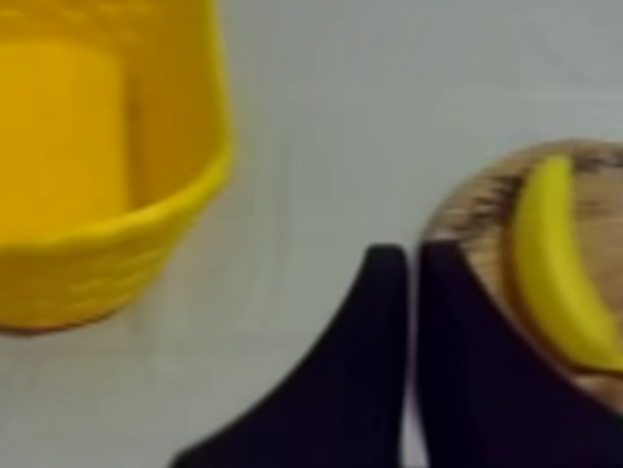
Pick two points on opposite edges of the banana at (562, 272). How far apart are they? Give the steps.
Actual size ≈ 13.0 cm
Edges: (526, 179), (600, 369)
Apparent size = √((600 − 526)² + (369 − 179)²) = 204 px
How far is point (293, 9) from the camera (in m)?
0.611
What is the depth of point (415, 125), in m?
0.575
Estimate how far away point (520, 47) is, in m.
0.664
